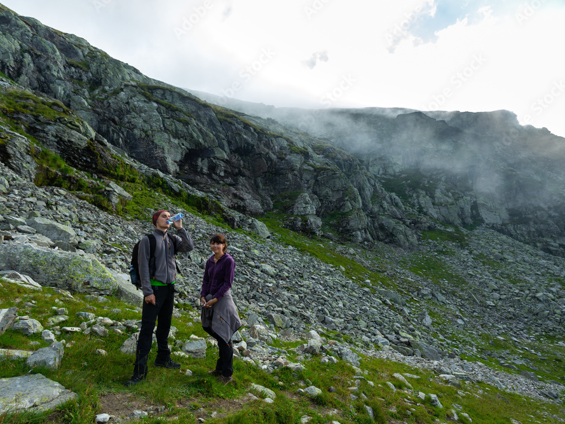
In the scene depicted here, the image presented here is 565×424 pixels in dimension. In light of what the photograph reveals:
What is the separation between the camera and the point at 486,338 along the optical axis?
98.7 ft

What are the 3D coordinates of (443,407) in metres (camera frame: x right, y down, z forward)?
(6.56, 7.98, 10.20)

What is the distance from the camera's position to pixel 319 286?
88.5 feet

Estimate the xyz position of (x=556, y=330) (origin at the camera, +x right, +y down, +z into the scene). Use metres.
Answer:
(38.82, 16.88, 35.90)

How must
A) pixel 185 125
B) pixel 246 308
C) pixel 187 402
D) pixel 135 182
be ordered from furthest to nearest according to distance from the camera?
pixel 185 125 → pixel 135 182 → pixel 246 308 → pixel 187 402

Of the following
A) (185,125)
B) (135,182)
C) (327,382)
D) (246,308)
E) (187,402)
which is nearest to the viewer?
(187,402)

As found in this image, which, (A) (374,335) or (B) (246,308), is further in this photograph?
(A) (374,335)

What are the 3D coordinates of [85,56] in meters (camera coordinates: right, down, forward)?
(-57.69, -45.53, 69.76)

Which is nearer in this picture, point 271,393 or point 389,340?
point 271,393

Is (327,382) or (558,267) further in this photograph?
(558,267)

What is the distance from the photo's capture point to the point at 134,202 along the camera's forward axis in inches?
1149

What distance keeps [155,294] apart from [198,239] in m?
22.4

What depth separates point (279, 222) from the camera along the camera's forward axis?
57189 mm

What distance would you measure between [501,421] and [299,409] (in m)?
11.1

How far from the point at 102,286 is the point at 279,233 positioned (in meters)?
39.3

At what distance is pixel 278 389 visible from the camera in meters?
7.37

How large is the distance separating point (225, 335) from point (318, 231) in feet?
177

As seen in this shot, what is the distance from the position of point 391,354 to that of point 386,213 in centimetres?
6859

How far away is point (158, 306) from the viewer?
622 cm

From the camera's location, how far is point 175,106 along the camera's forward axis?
63138mm

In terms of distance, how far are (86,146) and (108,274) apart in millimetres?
27186

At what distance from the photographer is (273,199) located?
66.8 metres

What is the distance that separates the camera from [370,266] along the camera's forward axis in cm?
5045
